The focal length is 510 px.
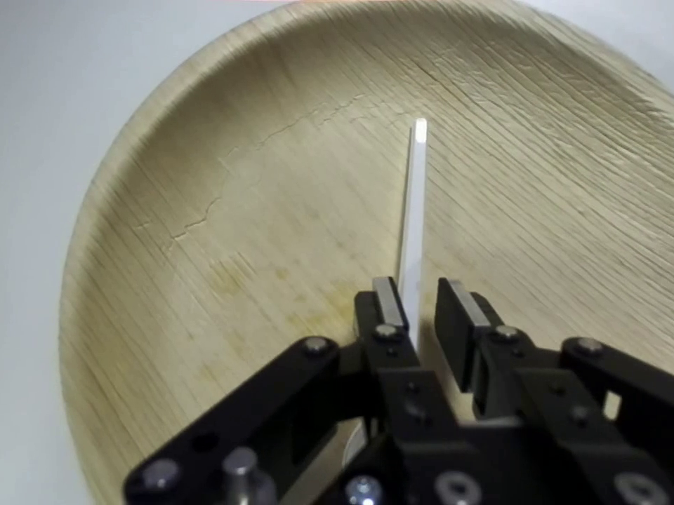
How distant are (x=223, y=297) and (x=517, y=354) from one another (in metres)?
0.112

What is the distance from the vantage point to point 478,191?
7.76 inches

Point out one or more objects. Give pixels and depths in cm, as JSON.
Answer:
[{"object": "white spoon", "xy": [413, 203], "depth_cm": 19.7}]

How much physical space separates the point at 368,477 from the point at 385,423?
1.7 centimetres

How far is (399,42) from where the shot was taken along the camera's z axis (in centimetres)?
19.1

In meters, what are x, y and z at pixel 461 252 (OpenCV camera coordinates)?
(0.047, 0.000, 0.196)

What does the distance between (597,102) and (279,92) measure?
116 millimetres

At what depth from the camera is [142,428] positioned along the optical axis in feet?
0.598

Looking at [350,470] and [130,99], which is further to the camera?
[130,99]

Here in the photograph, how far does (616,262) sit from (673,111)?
5.6cm

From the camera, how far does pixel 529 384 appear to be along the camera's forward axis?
4.10 inches

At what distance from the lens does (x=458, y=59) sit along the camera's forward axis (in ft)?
0.636

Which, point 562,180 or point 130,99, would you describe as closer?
point 562,180

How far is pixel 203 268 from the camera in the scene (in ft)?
0.634

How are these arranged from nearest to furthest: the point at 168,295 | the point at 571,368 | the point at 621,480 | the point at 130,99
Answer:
the point at 621,480 < the point at 571,368 < the point at 168,295 < the point at 130,99

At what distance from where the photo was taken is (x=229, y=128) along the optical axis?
0.188 m

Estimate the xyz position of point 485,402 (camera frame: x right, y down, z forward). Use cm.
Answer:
(3.8, 3.8, 13.1)

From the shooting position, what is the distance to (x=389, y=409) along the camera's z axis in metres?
0.095
